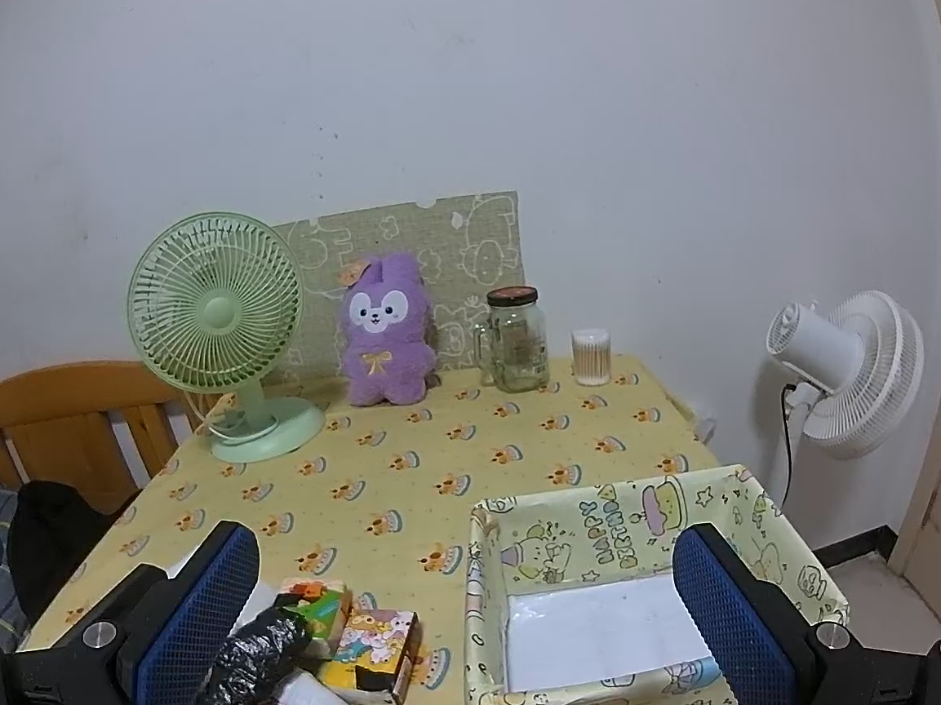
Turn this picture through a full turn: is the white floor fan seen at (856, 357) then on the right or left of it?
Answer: right
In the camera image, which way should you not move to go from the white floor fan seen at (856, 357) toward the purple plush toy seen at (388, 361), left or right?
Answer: right
